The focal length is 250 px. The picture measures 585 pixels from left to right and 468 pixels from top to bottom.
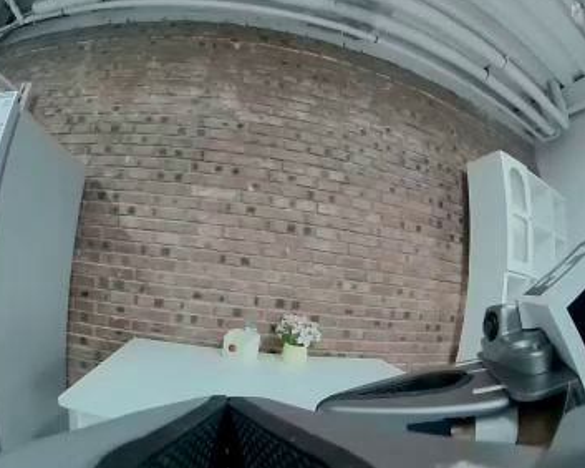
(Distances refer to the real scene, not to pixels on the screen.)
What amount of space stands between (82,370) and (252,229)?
103.9 centimetres

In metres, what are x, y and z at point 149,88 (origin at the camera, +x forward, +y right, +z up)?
(1.046, -0.647, 0.752)

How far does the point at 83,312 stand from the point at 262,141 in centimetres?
114.2

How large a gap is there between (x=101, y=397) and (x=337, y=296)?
1019 mm

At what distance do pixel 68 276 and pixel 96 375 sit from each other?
53.1 cm

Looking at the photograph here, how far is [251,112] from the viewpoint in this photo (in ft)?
3.860

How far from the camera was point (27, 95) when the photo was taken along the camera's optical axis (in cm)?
77.6

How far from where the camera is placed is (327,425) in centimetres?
7.0

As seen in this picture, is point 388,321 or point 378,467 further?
point 388,321

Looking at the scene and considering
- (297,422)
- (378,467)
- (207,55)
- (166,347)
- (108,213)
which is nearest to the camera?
(378,467)

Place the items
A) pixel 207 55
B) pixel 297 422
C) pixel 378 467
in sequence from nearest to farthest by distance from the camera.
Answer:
pixel 378 467 → pixel 297 422 → pixel 207 55

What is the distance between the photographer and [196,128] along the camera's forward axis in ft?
3.557

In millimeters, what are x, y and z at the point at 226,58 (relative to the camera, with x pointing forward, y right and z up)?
(1190, -292, 932)

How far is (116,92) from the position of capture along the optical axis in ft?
3.260

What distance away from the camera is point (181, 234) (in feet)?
3.268

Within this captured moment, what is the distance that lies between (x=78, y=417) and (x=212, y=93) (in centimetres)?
138.0

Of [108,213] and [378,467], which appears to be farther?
[108,213]

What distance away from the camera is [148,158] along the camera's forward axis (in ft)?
3.272

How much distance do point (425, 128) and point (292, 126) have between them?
0.861 metres

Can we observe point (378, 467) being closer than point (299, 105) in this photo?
Yes

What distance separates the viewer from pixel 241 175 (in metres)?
1.114

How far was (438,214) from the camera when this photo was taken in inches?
56.58

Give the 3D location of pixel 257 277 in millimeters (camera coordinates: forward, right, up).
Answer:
(1071, -146, -189)
